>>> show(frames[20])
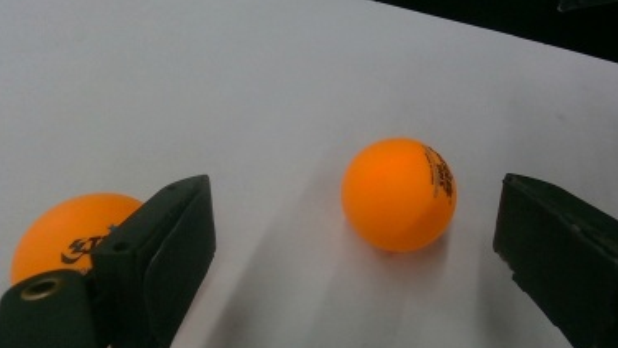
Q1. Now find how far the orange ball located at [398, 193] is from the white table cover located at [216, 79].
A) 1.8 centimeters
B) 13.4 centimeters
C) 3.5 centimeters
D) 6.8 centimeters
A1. B) 13.4 centimeters

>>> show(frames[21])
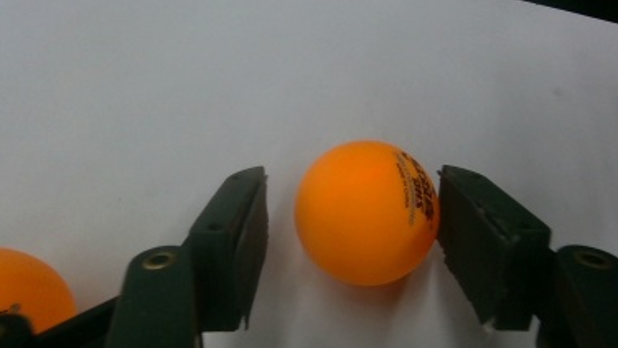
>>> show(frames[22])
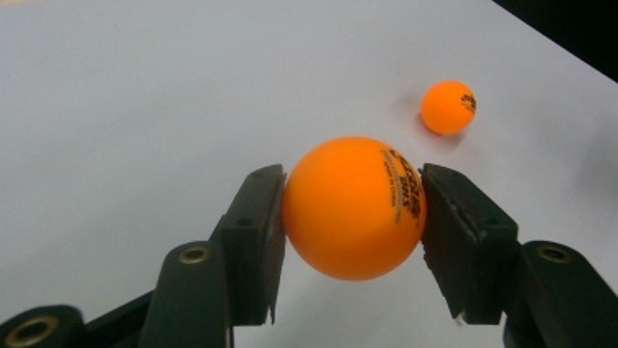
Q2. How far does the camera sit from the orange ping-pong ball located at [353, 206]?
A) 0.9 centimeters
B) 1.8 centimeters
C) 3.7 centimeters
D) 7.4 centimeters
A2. D) 7.4 centimeters

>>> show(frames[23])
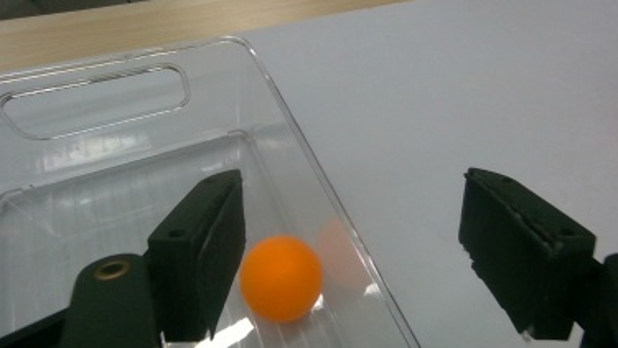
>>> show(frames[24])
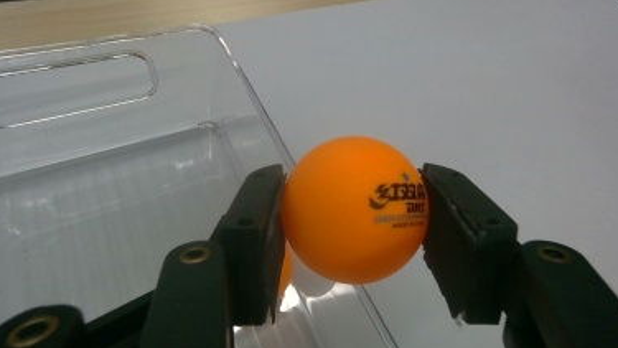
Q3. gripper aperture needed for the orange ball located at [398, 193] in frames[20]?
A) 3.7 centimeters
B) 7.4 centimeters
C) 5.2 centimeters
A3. A) 3.7 centimeters

